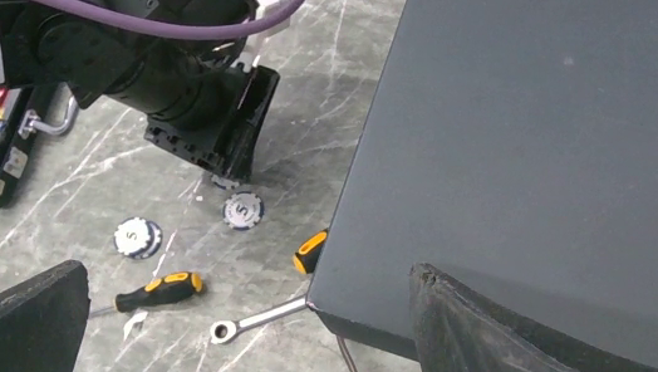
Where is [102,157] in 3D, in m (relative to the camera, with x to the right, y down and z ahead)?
(-0.249, -0.031, 0.575)

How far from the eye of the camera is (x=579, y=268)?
154 mm

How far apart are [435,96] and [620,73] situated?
5.4cm

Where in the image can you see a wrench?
(273, 313)

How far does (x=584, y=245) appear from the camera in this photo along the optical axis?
15.6 centimetres

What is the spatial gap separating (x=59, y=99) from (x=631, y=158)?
0.61 meters

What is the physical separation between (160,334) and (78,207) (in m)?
0.17

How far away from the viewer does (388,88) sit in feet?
0.61

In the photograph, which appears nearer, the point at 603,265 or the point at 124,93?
the point at 603,265

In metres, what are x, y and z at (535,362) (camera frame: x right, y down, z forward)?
(0.030, 0.026, 0.083)

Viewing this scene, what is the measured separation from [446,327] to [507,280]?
0.04 meters

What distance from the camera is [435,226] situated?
0.540ft

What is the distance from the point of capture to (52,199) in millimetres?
562

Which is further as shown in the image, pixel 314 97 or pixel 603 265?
pixel 314 97

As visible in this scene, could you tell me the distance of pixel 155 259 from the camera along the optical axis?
51.5 cm

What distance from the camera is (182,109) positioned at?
0.41 m

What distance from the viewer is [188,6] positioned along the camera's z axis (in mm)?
339

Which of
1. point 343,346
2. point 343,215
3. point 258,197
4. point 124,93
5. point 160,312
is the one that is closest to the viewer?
point 343,215
